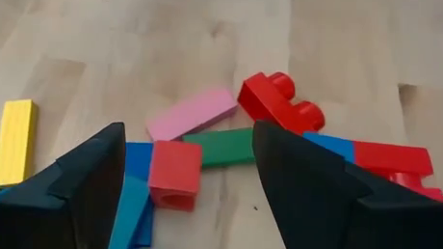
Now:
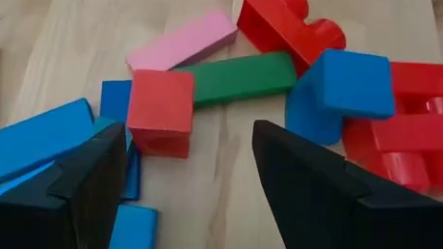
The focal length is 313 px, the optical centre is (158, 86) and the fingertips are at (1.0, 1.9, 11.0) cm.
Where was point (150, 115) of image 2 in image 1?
[165, 175]
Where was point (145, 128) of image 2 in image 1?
[161, 188]
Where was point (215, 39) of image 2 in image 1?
[219, 111]
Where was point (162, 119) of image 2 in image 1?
[174, 179]
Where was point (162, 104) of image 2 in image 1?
[176, 169]
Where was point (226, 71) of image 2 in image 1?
[227, 140]
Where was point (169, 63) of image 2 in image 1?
[180, 130]
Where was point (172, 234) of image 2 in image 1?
out of view
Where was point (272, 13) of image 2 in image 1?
[264, 94]
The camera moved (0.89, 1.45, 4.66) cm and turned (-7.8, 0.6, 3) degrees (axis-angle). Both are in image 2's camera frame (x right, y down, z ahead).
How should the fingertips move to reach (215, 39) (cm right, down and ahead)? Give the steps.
In image 1: (219, 111)
Lens distortion: small
Corrected for the turn = (219, 111) rotated by (7.8, -0.6, -3) degrees = (216, 65)
Disparity in y = 65 - 39 = 26 px
Pixels from centre = 65 - 86 = -21 px
Depth = (focal length * move down - pixels from centre * move ahead) / disparity = (313 * 1.45 - (-21) * 4.66) / 26 = (453.85 - (-97.86)) / 26 = 551.71 / 26 = 21.2 cm
Right of the camera = (x - centre x) * depth / focal length = (215 - 158) * 21.2 / 313 = 3.9 cm
Down from the camera = (y - centre y) * depth / focal length = (39 - 86) * 21.2 / 313 = -3.2 cm
From the fingertips = (right, down, depth) - fingertips = (3.9, -3.2, 21.2) - (1.0, 1.9, 11.0) = (2.9, -5.1, 10.2) cm
Would the fingertips close on that exact spot? no
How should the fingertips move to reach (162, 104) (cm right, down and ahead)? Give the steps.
In image 1: (176, 169)
Lens distortion: small
Corrected for the turn = (176, 169) rotated by (7.8, -0.6, -3) degrees = (175, 124)
Disparity in y = 124 - 104 = 20 px
Pixels from centre = 124 - 86 = 38 px
Depth = (focal length * move down - pixels from centre * move ahead) / disparity = (313 * 1.45 - 38 * 4.66) / 20 = (453.85 - 177.08) / 20 = 276.77 / 20 = 13.8 cm
Right of the camera = (x - centre x) * depth / focal length = (162 - 158) * 13.8 / 313 = 0.2 cm
Down from the camera = (y - centre y) * depth / focal length = (104 - 86) * 13.8 / 313 = 0.8 cm
From the fingertips = (right, down, depth) - fingertips = (0.2, 0.8, 13.8) - (1.0, 1.9, 11.0) = (-0.8, -1.1, 2.8) cm
Would the fingertips close on that exact spot? no
